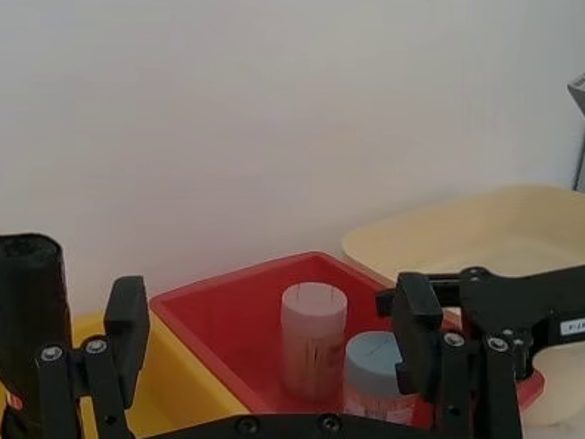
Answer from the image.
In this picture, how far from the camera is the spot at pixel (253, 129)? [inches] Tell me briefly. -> Close to 22.4 inches.
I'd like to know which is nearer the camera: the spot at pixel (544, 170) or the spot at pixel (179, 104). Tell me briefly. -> The spot at pixel (179, 104), I think.
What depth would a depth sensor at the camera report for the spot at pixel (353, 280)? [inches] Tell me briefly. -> It's 22.4 inches away.
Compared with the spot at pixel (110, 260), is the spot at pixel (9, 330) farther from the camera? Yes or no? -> No
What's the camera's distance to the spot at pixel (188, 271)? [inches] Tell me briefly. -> Depth: 23.0 inches.
